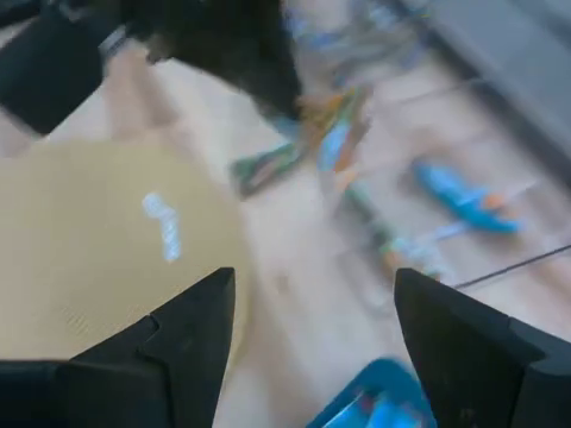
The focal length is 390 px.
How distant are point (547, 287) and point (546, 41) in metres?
0.336

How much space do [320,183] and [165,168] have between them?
170mm

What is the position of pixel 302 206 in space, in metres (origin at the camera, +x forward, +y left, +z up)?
(0.395, -0.017, 0.008)

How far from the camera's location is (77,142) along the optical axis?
44.6 cm

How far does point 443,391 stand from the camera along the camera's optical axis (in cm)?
8.2

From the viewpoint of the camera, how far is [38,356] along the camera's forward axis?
0.331 meters

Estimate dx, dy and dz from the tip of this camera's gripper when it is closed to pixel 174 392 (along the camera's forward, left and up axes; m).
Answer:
(-0.047, 0.027, -0.010)

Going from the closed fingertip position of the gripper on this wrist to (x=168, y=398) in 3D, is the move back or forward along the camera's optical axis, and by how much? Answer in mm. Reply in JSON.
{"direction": "back", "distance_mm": 50}

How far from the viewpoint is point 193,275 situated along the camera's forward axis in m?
0.362

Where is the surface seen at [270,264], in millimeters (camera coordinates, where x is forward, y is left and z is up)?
(366, 14, -48)

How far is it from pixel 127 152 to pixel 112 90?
110 mm

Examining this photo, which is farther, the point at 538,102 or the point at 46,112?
the point at 538,102

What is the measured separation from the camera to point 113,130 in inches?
17.93

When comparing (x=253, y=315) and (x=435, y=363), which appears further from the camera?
(x=253, y=315)

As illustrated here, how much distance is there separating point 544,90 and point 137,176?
47.3cm

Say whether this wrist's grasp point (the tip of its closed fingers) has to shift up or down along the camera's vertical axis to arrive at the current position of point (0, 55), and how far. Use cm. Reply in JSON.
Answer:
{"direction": "up", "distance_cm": 7.5}

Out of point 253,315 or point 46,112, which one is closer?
point 46,112

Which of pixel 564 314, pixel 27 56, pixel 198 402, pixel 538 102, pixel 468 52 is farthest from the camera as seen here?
pixel 468 52

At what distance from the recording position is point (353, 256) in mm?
367

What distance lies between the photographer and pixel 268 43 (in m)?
0.180

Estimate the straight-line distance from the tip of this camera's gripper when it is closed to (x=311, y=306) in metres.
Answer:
0.246

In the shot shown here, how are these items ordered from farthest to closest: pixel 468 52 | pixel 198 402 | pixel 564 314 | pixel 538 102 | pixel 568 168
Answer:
pixel 468 52
pixel 538 102
pixel 568 168
pixel 564 314
pixel 198 402

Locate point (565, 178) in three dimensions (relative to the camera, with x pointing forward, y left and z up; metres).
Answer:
(0.397, -0.287, 0.036)

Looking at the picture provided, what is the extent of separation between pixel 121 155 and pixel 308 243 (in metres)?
0.236

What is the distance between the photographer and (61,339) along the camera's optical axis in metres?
0.338

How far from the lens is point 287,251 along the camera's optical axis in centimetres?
37.2

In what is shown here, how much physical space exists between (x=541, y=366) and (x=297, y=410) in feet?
0.930
